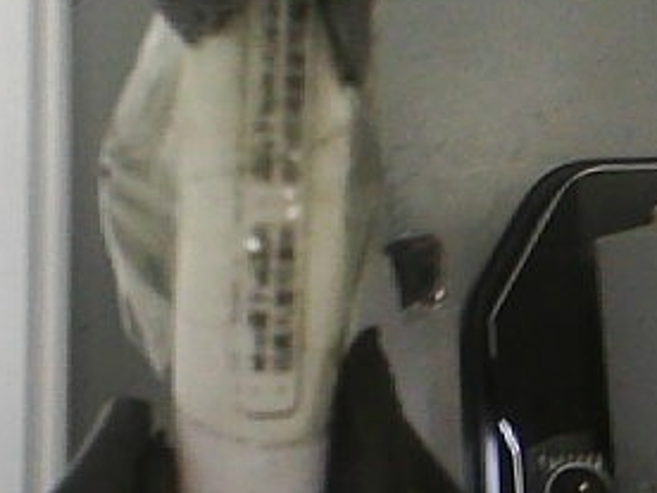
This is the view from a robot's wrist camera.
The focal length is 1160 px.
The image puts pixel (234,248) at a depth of 10.1 centimeters.
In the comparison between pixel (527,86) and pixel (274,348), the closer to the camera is pixel (274,348).
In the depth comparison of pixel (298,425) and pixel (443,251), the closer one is pixel (298,425).
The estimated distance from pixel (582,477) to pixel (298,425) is 78.5 centimeters.
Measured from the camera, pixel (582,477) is 85.5 centimeters away.
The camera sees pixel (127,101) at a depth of 10.8 centimeters.
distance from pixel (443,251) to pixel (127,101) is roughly 96.7 centimeters
